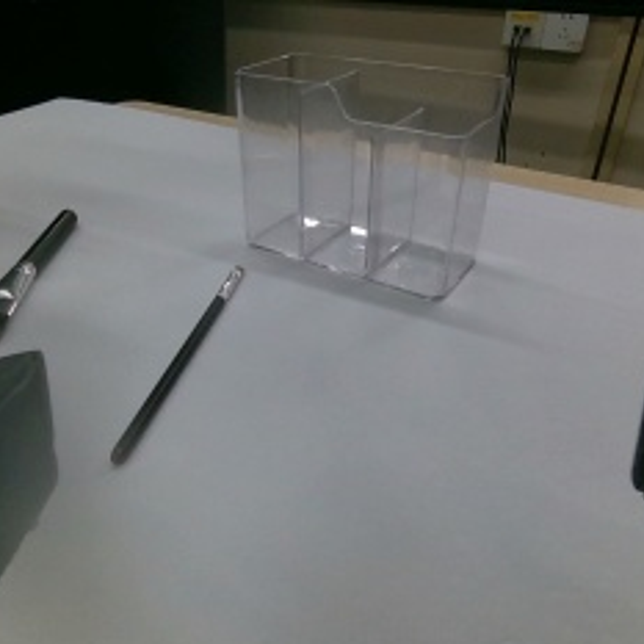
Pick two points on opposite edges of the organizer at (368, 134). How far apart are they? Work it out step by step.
True size ≈ 11.6 cm
Edges: (347, 273), (373, 62)
Apparent size = √((373 − 347)² + (273 − 62)²) = 213 px
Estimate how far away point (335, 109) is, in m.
0.284
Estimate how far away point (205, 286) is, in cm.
32.6
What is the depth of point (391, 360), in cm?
27.0
